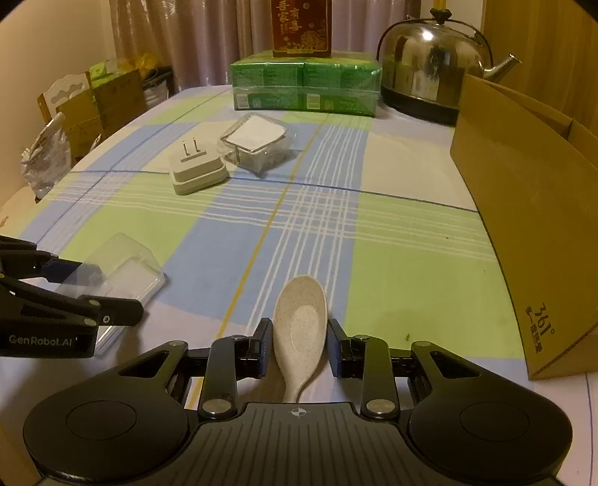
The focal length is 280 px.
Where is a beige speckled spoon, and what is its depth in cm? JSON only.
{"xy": [301, 322], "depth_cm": 14.4}
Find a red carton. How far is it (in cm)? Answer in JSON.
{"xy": [302, 25], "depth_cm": 36.5}
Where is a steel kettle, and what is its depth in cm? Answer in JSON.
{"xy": [434, 73], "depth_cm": 38.7}
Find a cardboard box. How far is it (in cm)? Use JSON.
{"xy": [530, 231], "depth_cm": 15.6}
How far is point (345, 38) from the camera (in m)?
1.05
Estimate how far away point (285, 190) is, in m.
0.28
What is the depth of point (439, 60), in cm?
36.9
